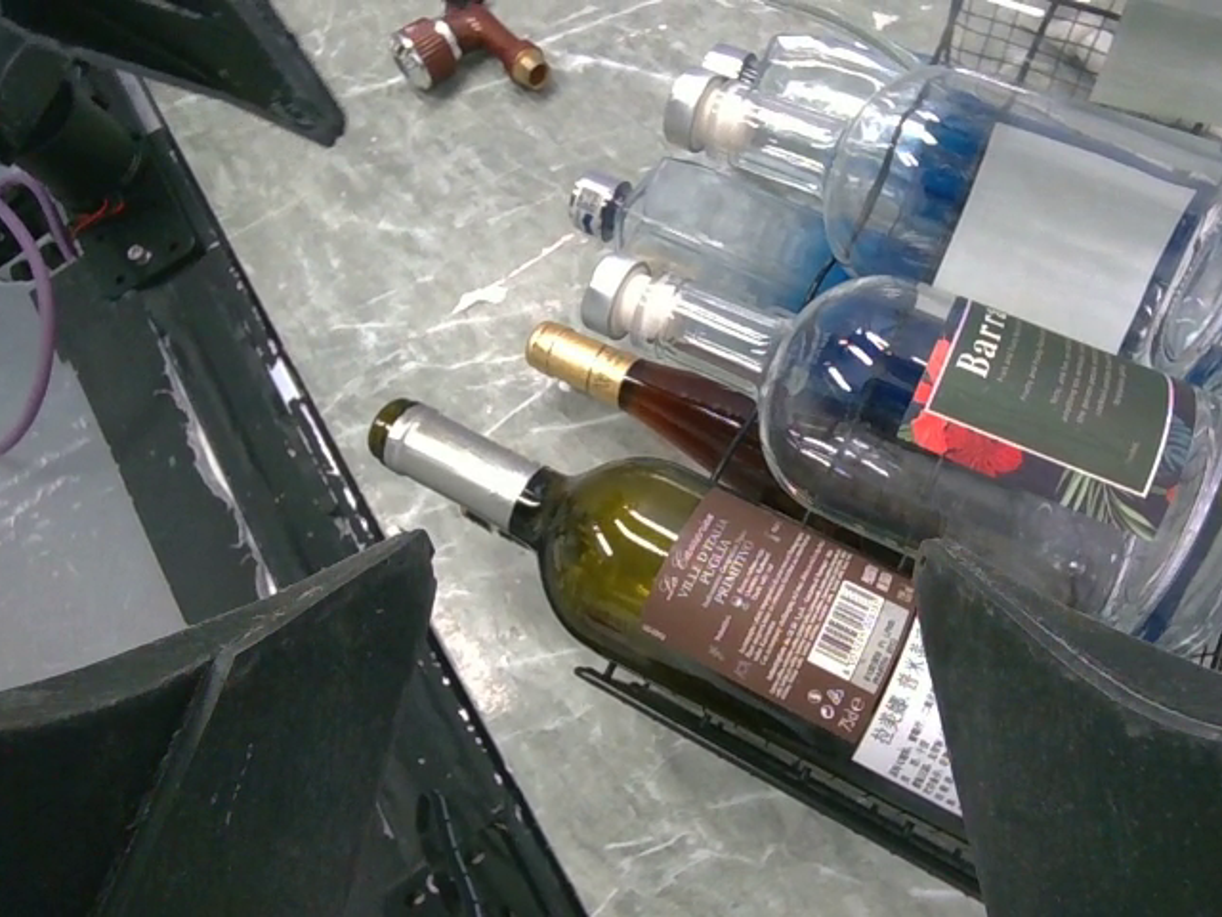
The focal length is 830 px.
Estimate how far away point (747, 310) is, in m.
0.314
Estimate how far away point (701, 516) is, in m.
0.276
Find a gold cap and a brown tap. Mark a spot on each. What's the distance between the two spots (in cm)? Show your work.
Gold cap: at (569, 354), depth ≈ 44.3 cm
Brown tap: at (434, 42), depth ≈ 53.8 cm
Offset across the image ≈ 23.9 cm
Depth offset = 53.8 - 44.3 = 9.5 cm
Distance = sqrt(offset across the image^2 + depth offset^2) = sqrt(23.9^2 + 9.5^2) = 25.7 cm
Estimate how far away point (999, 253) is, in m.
0.349
